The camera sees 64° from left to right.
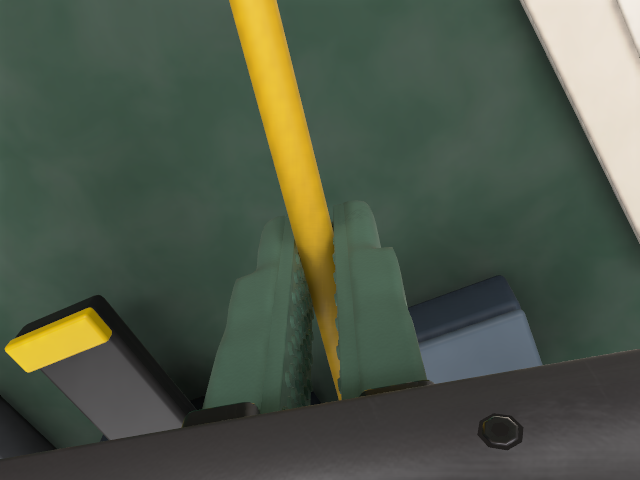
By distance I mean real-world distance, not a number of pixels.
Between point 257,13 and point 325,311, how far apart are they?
0.241ft

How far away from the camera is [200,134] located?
0.830 feet

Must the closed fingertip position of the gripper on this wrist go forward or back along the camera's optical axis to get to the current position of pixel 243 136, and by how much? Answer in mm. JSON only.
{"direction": "forward", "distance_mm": 100}

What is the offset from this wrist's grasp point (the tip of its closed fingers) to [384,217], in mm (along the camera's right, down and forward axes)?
(34, -11, 122)

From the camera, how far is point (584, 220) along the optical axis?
275mm

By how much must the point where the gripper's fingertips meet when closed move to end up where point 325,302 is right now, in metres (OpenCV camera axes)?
(0.001, 0.017, -0.018)

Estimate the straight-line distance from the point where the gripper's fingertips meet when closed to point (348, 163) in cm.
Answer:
11.4

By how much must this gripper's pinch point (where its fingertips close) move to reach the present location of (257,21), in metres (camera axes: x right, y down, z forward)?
(-0.014, -0.046, -0.042)

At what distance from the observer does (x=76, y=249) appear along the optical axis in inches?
11.26

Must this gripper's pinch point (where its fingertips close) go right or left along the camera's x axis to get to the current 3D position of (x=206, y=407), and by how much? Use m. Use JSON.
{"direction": "left", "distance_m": 0.020}

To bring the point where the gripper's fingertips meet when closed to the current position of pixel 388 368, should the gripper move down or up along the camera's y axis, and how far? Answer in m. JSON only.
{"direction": "down", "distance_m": 0.022}

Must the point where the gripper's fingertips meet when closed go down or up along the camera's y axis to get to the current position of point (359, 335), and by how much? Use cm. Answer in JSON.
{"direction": "down", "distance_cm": 1.8}

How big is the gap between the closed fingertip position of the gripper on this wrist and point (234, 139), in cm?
12.0

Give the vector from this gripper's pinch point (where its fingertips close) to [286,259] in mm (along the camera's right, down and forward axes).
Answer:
(-9, 5, -26)

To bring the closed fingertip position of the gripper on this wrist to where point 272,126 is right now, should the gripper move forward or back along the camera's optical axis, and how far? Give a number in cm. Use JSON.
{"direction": "back", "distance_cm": 3.3}

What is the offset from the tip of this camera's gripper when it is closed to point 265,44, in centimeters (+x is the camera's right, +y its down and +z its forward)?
(-1.3, -4.2, -4.0)

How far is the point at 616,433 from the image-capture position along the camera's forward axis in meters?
0.053

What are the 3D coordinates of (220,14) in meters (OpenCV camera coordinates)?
(-0.044, -0.099, 0.226)
